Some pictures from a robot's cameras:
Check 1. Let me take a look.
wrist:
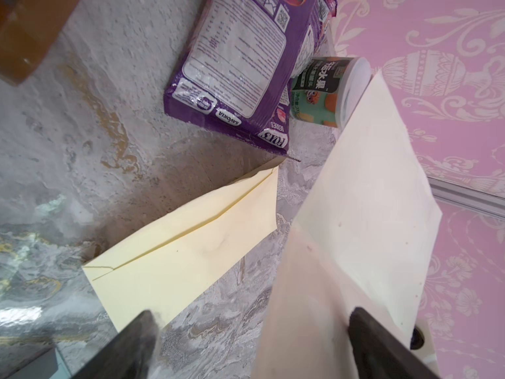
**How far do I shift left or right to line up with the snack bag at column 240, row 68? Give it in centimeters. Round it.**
Estimate: 1 centimeter left.

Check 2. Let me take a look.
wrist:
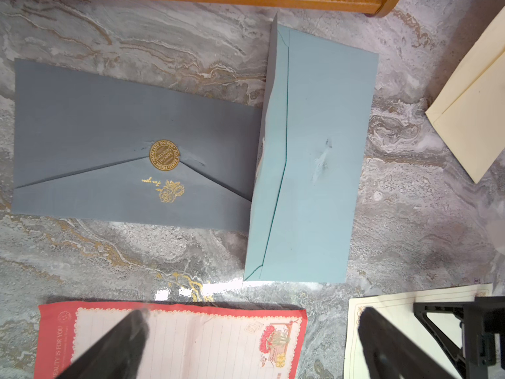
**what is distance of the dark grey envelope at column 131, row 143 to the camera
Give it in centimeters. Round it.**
That's 19 centimeters.

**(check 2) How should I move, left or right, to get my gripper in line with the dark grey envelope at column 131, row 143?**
Going by the photo, left.

